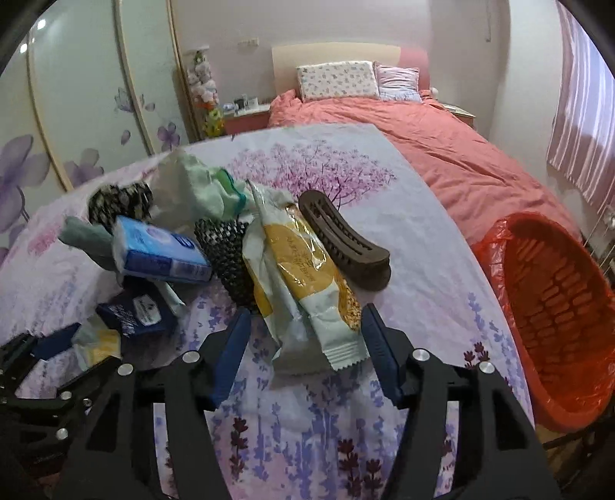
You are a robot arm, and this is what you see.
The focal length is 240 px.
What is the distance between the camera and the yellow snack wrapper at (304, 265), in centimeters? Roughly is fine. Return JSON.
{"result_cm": 13}
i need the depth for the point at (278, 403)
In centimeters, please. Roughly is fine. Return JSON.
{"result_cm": 11}
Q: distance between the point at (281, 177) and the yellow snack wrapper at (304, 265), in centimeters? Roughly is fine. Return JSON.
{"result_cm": 17}
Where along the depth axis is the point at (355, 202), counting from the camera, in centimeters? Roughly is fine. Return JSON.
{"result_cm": 23}
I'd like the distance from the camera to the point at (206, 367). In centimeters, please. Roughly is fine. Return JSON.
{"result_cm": 7}
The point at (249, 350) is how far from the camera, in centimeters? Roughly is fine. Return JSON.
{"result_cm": 13}
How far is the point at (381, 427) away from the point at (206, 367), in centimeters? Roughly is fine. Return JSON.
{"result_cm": 9}
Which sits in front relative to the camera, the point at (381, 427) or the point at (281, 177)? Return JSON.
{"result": "point at (381, 427)"}
